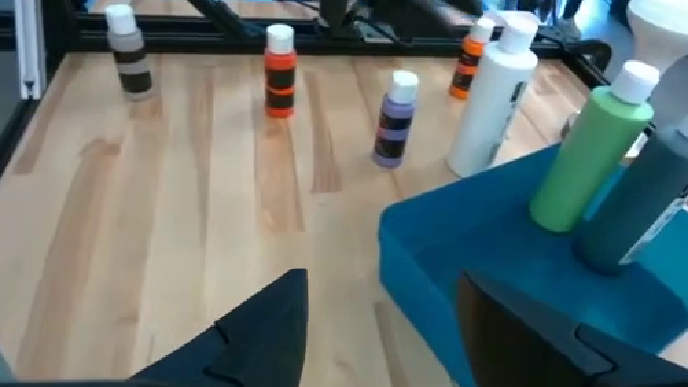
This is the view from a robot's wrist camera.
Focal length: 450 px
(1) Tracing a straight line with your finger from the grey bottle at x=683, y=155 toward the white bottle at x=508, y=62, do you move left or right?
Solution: left
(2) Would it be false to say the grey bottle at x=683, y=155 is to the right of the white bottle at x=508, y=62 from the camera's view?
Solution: no
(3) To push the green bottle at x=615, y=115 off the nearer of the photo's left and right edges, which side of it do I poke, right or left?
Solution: left
